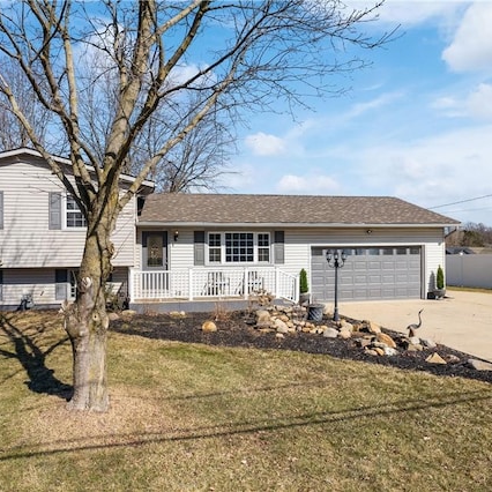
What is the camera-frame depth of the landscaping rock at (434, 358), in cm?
686.3
